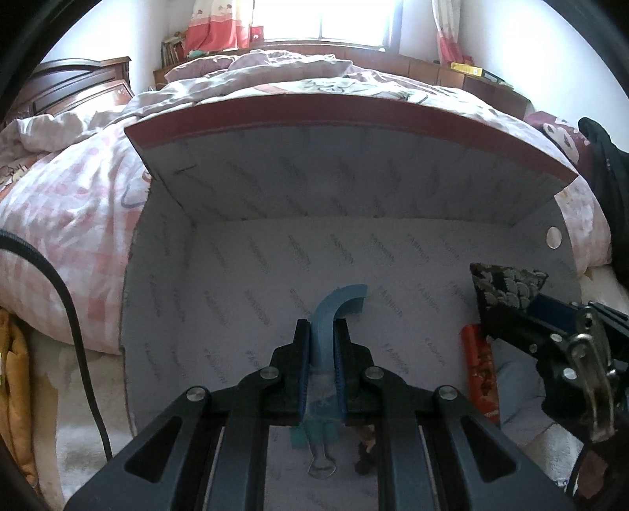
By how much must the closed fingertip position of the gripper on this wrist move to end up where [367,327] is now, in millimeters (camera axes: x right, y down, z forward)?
(28, 2, 5)

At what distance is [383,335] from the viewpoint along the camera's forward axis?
5.27 inches

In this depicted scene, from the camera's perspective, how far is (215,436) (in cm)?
6.1

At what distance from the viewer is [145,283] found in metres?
0.098

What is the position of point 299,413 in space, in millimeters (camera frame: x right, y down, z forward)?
(-6, 48, 66)

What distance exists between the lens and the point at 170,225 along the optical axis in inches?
4.78

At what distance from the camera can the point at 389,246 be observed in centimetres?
15.4

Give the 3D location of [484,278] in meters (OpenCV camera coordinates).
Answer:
(0.097, 0.009, 0.119)

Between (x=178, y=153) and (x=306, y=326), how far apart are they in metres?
0.104

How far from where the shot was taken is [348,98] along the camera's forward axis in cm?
7.6

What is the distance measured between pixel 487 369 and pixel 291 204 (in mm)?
160

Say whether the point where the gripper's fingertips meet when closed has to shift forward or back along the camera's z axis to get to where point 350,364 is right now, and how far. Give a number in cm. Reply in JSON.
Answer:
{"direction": "back", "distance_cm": 4.6}

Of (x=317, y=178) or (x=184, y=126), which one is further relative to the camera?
(x=317, y=178)

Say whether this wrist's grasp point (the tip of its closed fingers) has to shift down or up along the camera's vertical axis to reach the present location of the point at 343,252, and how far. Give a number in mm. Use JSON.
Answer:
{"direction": "up", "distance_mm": 42}

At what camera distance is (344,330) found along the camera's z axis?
0.107m

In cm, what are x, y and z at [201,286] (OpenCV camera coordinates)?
(-7.4, 1.4, 13.7)

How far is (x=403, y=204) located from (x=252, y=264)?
0.104 meters

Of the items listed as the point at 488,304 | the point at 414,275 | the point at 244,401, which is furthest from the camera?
the point at 414,275

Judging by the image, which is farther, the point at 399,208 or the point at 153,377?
the point at 399,208

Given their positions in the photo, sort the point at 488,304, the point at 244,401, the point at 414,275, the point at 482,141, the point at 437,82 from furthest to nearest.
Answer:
the point at 437,82, the point at 414,275, the point at 488,304, the point at 482,141, the point at 244,401

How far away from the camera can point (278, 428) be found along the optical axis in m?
0.111

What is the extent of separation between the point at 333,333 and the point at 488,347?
0.336 ft

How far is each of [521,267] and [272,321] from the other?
20.9 cm

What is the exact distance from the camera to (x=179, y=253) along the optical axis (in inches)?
5.20

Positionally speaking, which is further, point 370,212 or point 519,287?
point 370,212

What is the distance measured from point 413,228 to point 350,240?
48 mm

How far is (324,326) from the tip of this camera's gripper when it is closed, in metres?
0.017
